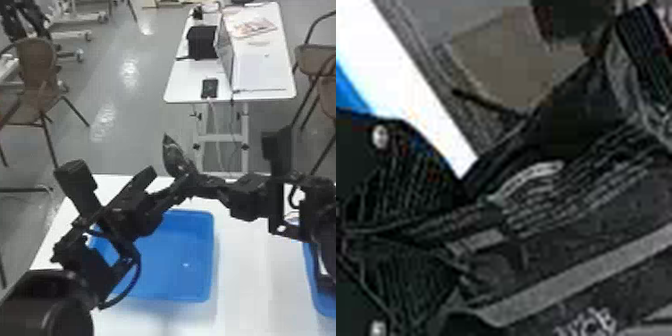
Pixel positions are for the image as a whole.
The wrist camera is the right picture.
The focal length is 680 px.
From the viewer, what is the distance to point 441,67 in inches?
86.04

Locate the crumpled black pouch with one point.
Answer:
[588,233]

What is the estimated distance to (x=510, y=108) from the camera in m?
2.08

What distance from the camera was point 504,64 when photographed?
80.52 inches

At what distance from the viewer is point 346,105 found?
1.701ft

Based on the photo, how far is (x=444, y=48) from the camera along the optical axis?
2.14 m

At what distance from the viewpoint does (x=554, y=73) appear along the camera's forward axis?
1994 millimetres
